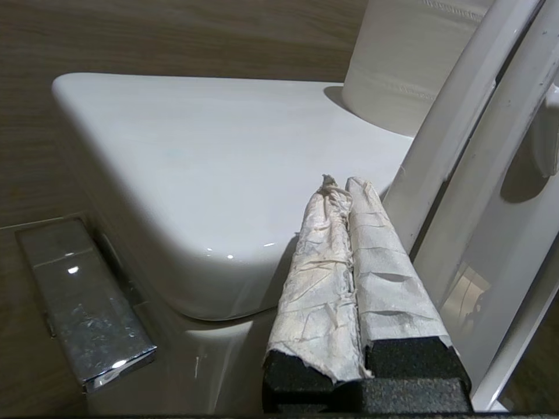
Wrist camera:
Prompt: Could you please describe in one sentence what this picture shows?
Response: A gripper with tape-wrapped fingers is held in front of a glossy white toilet tank with a paper roll on top, next to a raised toilet seat and a chrome fixture.

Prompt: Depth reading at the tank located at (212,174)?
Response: 0.154 meters.

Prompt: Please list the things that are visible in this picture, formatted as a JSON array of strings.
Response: ["white toilet tank", "white paper roll", "raised white toilet seat and lid", "shiny chrome fixture", "brown wood-patterned surface", "black gripper with fingers wrapped in white tape"]

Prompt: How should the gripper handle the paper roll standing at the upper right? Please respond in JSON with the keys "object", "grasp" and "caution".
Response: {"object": "white paper roll", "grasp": "Close the fingers gently around the roll or on its side wall, then lift it straight up.", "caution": "Avoid squeezing hard, as the paper may crush or tear, and keep clear of the raised seat beside it."}

